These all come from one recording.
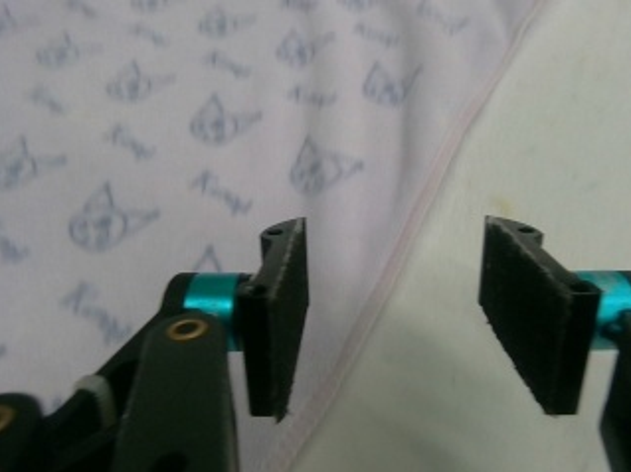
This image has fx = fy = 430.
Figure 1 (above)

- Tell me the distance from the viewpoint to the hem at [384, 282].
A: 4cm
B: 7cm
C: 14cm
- C
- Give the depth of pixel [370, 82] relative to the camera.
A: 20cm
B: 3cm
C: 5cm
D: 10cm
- A
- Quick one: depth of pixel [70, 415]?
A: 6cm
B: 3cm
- A
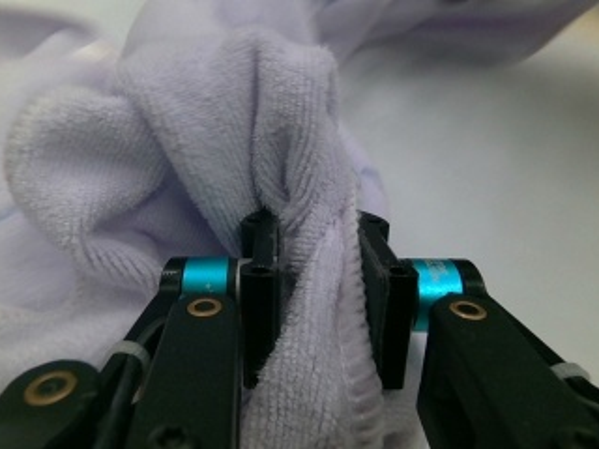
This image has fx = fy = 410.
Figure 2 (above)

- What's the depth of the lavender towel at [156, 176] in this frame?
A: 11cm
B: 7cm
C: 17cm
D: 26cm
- A
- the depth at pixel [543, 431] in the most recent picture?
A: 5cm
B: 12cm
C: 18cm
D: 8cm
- A
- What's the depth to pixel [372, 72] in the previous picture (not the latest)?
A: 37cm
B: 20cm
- B
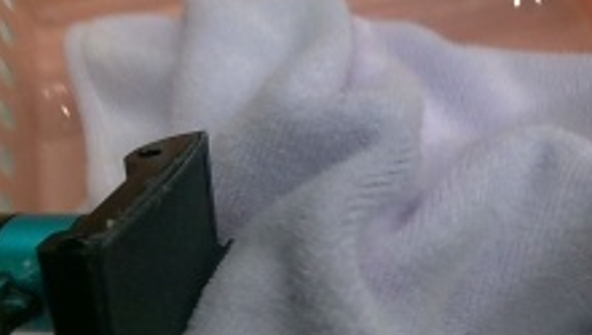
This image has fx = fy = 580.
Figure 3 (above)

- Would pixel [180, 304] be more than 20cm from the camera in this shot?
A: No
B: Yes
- A
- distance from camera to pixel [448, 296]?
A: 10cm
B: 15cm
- A
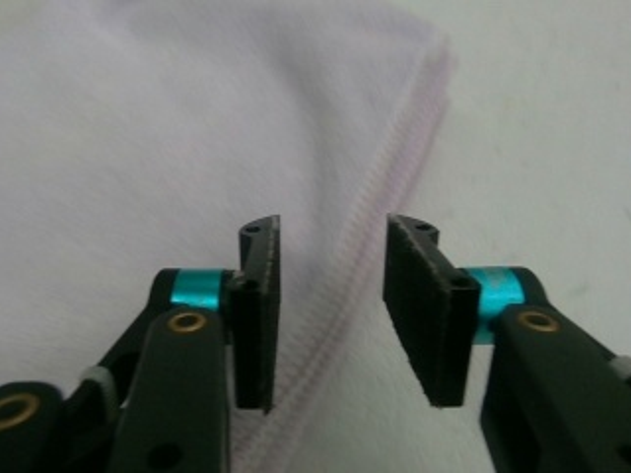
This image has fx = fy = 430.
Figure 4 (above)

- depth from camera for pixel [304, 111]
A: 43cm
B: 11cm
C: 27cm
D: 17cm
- D
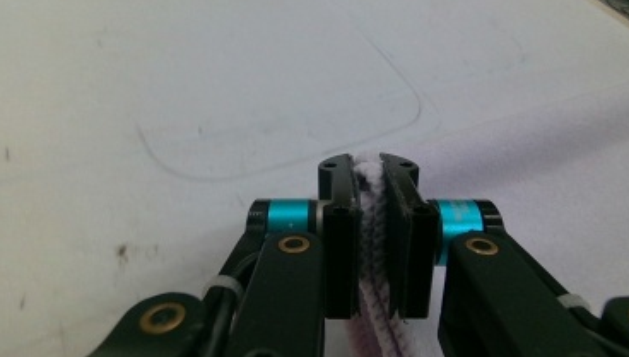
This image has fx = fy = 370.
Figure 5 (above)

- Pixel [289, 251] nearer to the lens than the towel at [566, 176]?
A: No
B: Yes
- B
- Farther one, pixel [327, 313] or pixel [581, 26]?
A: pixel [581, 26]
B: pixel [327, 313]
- A
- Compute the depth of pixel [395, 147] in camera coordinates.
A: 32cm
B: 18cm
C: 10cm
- B
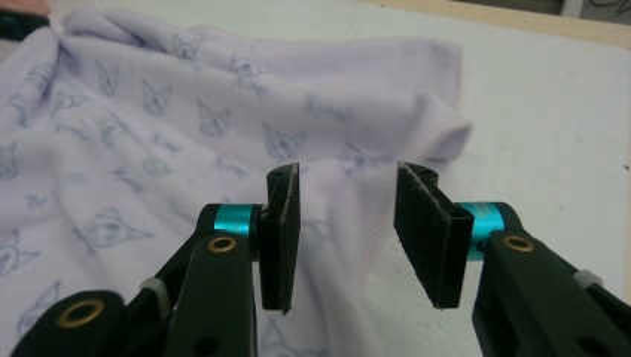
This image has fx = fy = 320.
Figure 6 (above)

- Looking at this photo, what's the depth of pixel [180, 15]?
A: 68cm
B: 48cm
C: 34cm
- C
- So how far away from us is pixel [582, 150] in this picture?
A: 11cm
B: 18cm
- B
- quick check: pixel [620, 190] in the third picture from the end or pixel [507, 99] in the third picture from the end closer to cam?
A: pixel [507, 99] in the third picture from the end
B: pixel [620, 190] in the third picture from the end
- B
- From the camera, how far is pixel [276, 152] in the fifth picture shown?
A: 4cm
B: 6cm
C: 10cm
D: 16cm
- D
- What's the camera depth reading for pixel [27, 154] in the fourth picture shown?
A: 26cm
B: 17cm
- B
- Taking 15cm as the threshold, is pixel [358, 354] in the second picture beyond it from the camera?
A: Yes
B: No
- B
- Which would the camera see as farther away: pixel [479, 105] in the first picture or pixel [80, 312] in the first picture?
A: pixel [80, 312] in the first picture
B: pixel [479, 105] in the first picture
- B
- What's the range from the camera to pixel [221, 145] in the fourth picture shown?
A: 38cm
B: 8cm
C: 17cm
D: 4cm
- C
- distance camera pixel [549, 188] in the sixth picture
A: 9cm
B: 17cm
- B
